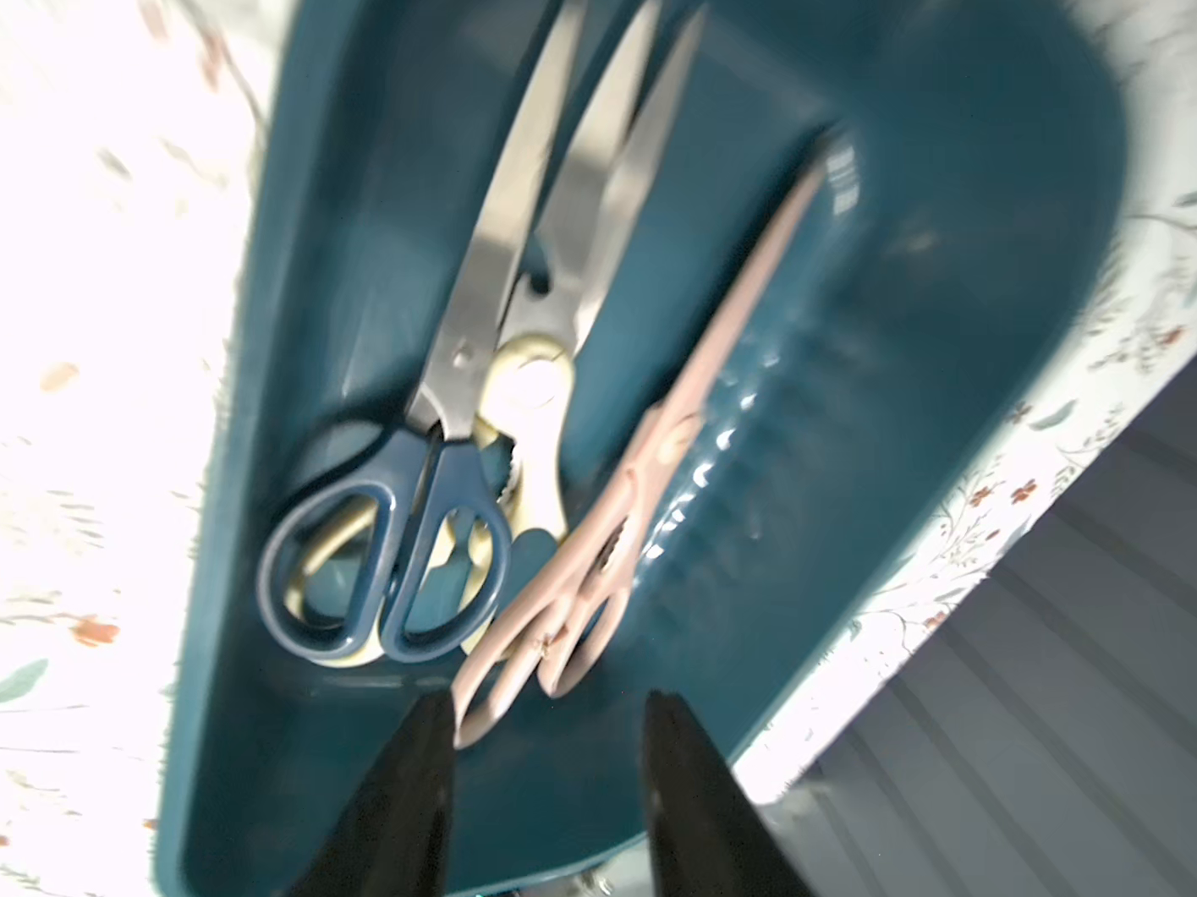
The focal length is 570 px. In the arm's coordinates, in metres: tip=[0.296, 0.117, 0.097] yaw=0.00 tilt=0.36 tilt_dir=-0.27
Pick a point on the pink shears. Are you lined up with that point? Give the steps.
Pink shears: at (656, 437)
Spot straight below the gripper: (472, 462)
Gap right in the picture: about 0.057 m
Gap up in the picture: about -0.008 m, after correcting for the viewing angle (in raw pixels, the point is above the landing spot)
Picture right, in the arm's axes = (cos(yaw), sin(yaw)) = (cos(0.00), sin(0.00)) = (1.000, 0.000)
Picture up, in the arm's axes = (-sin(yaw), cos(yaw)) = (0.000, 1.000)
Move = gap right * picture right + gap up * picture up = 0.057 * (1.000, 0.000) + (-0.008) * (0.000, 1.000) = (0.057, -0.008) m
Goal = tip + move = (0.296, 0.117) + (0.057, -0.008) = (0.353, 0.109) m
Length of the move = sqrt(0.057^2 + (-0.008)^2) = 0.058 m
Lined up (within 0.02 m)? 0.058 >= 0.02, so no
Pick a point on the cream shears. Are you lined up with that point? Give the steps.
Cream shears: at (533, 380)
Spot straight below the gripper: (472, 462)
Gap right in the picture: about 0.019 m
Gap up in the picture: about 0.016 m
Picture right, in the arm's axes = (cos(yaw), sin(yaw)) = (cos(0.00), sin(0.00)) = (1.000, 0.000)
Picture up, in the arm's axes = (-sin(yaw), cos(yaw)) = (0.000, 1.000)
Move = gap right * picture right + gap up * picture up = 0.019 * (1.000, 0.000) + 0.016 * (0.000, 1.000) = (0.019, 0.016) m
Goal = tip + move = (0.296, 0.117) + (0.019, 0.016) = (0.315, 0.133) m
Length of the move = sqrt(0.019^2 + 0.016^2) = 0.025 m
Lined up (within 0.02 m)? 0.025 >= 0.02, so no
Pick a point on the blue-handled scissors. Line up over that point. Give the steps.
Blue-handled scissors: at (463, 342)
Spot straight below the gripper: (472, 462)
Gap right in the picture: about 0.002 m
Gap up in the picture: about 0.030 m
Picture right, in the arm's axes = (cos(yaw), sin(yaw)) = (cos(0.00), sin(0.00)) = (1.000, 0.000)
Picture up, in the arm's axes = (-sin(yaw), cos(yaw)) = (0.000, 1.000)
Move = gap right * picture right + gap up * picture up = 0.002 * (1.000, 0.000) + 0.030 * (0.000, 1.000) = (0.002, 0.030) m
Goal = tip + move = (0.296, 0.117) + (0.002, 0.030) = (0.298, 0.147) m
Length of the move = sqrt(0.002^2 + 0.030^2) = 0.030 m
Already lined up (within 0.02 m)? 0.030 >= 0.02, so no
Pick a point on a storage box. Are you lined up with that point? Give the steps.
Storage box: at (1001, 165)
Spot straight below the gripper: (472, 462)
Gap right in the picture: about 0.118 m
Gap up in the picture: about 0.068 m
Picture right, in the arm's axes = (cos(yaw), sin(yaw)) = (cos(0.00), sin(0.00)) = (1.000, 0.000)
Picture up, in the arm's axes = (-sin(yaw), cos(yaw)) = (0.000, 1.000)
Move = gap right * picture right + gap up * picture up = 0.118 * (1.000, 0.000) + 0.068 * (0.000, 1.000) = (0.118, 0.068) m
Goal = tip + move = (0.296, 0.117) + (0.118, 0.068) = (0.414, 0.185) m
Length of the move = sqrt(0.118^2 + 0.068^2) = 0.136 m
Lined up (within 0.02 m)? 0.136 >= 0.02, so no
